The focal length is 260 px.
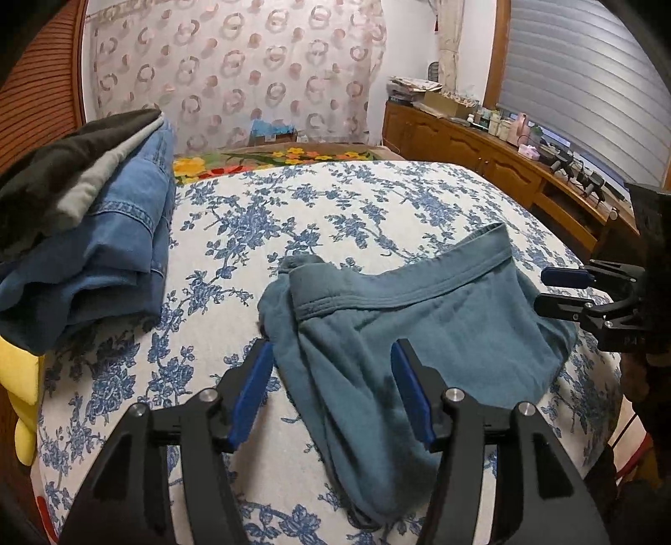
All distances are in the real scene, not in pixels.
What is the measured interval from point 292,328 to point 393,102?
7.550 feet

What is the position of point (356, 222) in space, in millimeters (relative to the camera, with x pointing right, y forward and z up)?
(23, 261, 57)

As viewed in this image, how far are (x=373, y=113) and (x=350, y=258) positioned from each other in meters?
2.216

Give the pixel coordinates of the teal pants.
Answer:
(420, 319)

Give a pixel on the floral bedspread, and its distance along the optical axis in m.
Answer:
(336, 201), 0.288 m

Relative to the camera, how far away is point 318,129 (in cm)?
183.7

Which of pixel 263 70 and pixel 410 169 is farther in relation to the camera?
pixel 263 70

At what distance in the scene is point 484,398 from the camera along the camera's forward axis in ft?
0.400

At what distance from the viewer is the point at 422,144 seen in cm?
165.0

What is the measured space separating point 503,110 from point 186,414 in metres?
2.198

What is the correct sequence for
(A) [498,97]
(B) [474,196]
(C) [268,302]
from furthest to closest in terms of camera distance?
(A) [498,97] > (B) [474,196] > (C) [268,302]

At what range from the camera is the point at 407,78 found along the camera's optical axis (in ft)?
5.329

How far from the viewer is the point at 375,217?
0.273 metres

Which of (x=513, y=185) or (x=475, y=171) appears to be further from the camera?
(x=475, y=171)

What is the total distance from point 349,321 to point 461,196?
1.038 ft

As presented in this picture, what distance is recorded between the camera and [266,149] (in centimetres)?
120.7

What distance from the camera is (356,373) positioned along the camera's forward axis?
0.128m

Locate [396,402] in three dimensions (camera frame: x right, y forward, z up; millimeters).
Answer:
(32, 119, -64)

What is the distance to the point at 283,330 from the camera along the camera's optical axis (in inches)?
5.86
